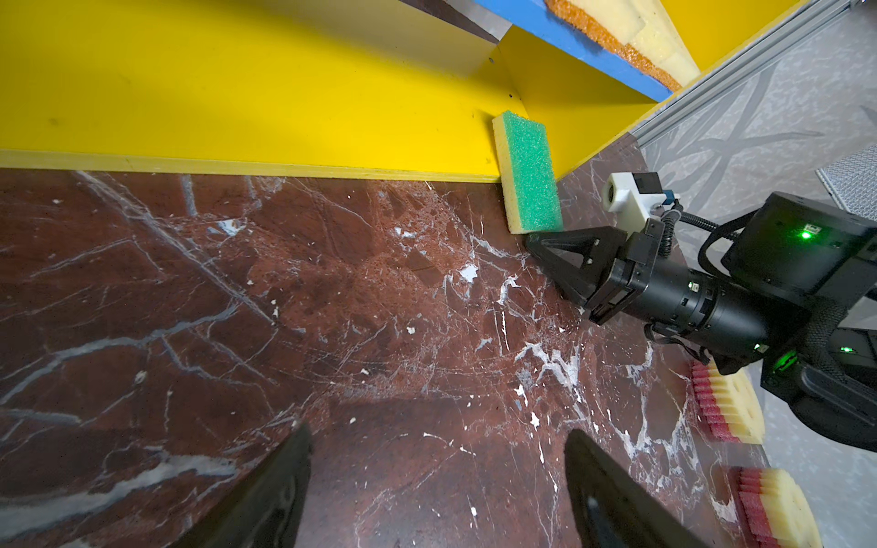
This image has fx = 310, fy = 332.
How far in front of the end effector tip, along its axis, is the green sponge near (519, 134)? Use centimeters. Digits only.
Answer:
28.6
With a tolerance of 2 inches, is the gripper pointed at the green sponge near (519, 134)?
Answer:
Nope
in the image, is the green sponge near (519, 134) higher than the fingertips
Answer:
Yep
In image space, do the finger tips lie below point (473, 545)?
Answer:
Nope
